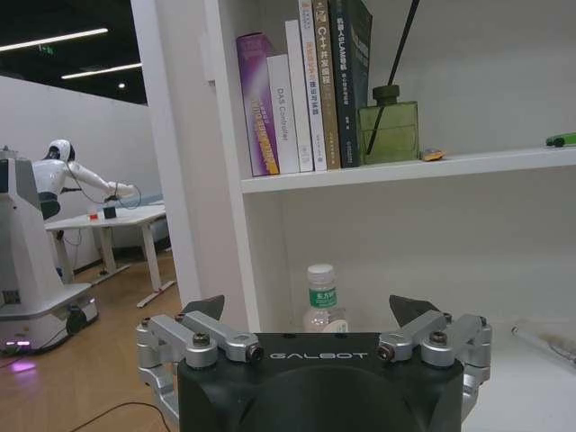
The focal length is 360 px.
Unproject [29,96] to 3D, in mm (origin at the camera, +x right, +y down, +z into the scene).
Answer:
(-2712, -1297, 3644)

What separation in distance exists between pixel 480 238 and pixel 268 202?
0.410 meters

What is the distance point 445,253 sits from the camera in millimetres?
691

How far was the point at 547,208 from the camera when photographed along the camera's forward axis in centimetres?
64.2

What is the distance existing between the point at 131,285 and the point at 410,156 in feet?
11.327

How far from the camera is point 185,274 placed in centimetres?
79.9

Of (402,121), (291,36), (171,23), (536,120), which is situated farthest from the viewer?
(171,23)

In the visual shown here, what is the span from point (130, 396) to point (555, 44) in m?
2.089

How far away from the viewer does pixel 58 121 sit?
395.1 centimetres

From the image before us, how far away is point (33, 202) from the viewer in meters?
2.311

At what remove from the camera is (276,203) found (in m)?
0.691

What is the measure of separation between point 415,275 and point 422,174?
1.074ft

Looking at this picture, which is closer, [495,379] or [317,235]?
[495,379]

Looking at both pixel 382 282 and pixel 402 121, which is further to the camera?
pixel 382 282

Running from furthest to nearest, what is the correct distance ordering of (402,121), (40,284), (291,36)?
(40,284), (402,121), (291,36)

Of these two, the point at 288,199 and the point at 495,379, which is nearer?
the point at 495,379

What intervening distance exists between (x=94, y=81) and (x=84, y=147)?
1.985m

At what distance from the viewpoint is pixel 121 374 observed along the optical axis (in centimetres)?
196.8

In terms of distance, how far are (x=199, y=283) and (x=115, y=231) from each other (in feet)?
13.712

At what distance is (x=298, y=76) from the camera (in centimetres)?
49.7

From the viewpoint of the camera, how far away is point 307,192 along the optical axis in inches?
28.11

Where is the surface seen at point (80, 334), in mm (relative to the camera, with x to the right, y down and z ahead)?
(-1514, 818, 2537)

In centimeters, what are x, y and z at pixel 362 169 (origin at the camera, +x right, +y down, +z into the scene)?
(9.4, -6.7, 45.9)
